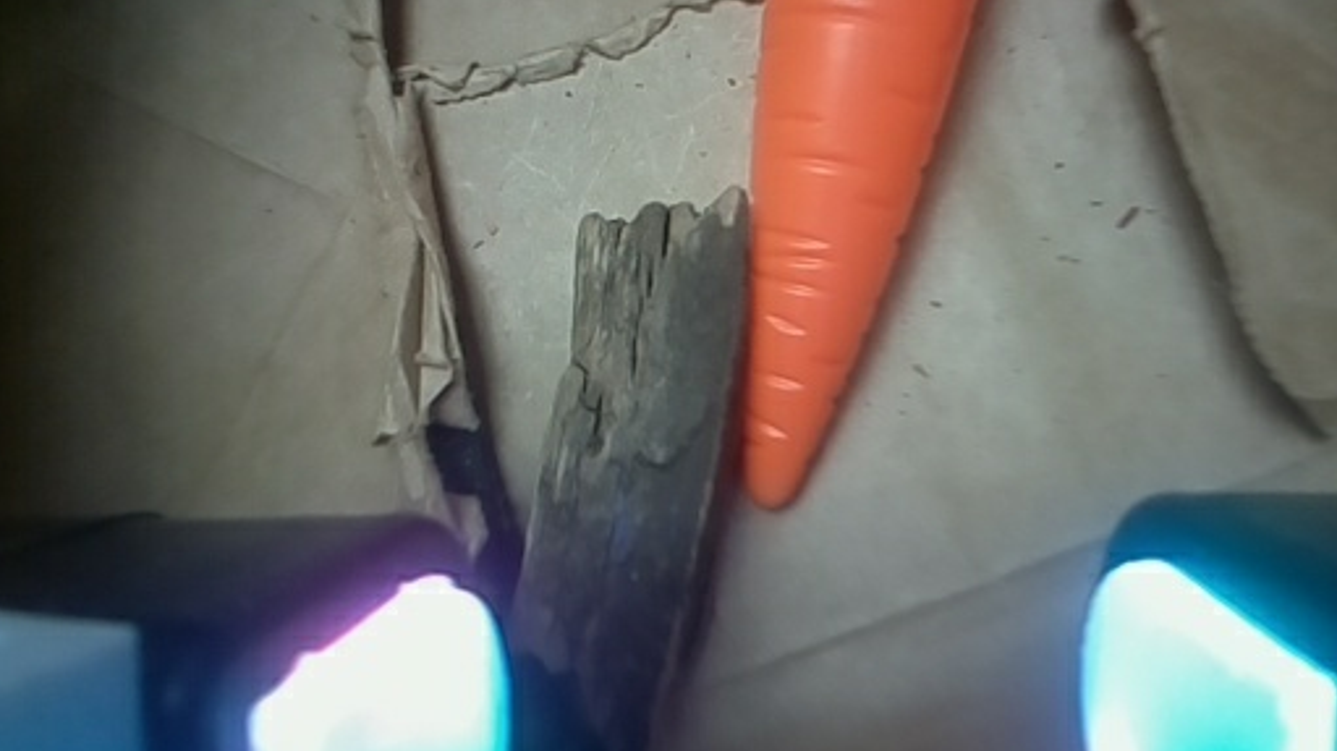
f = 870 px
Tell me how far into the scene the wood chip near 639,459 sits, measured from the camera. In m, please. approx. 0.108 metres
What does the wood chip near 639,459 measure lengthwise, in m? approx. 0.066 metres
